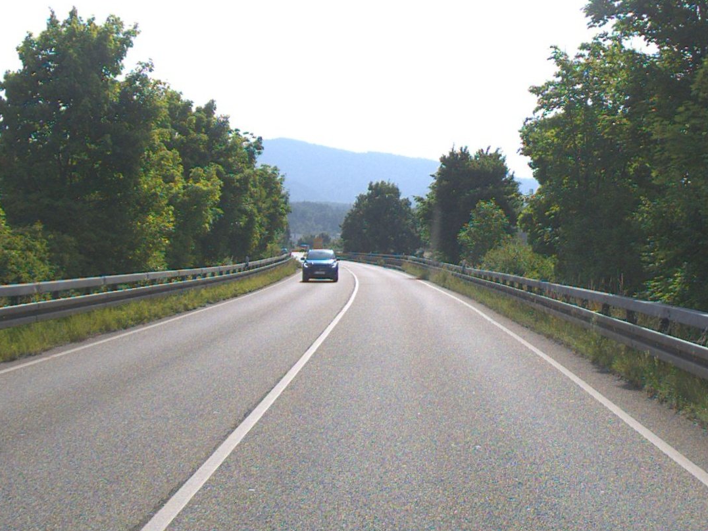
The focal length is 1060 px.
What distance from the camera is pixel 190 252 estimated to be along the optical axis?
1639 inches

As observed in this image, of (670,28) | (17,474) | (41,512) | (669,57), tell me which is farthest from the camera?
(669,57)

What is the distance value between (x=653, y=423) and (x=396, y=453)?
288 cm

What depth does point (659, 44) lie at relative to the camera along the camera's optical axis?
19.9 metres

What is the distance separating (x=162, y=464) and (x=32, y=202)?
20561mm

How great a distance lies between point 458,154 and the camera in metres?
67.7

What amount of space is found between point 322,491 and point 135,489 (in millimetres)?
1285

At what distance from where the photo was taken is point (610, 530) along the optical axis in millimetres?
6277

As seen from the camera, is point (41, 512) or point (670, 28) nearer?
point (41, 512)

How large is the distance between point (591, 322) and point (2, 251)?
11.2m

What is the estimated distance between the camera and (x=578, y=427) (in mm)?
10048

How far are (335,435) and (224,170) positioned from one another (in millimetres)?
41255

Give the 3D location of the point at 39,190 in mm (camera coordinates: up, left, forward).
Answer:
(1800, 7884, 27512)

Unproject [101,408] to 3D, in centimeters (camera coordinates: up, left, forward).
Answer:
(-144, 265, 1149)

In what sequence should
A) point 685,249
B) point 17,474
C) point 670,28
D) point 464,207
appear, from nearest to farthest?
point 17,474
point 685,249
point 670,28
point 464,207

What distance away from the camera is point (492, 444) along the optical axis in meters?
9.13

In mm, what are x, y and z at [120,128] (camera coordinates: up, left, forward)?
(3496, 6218, 29082)

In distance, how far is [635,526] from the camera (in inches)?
247

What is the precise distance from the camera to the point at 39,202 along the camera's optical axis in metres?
26.8

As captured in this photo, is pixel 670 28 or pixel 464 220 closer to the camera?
pixel 670 28

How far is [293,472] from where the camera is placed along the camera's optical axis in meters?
8.05

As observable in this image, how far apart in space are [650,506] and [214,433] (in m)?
4.46
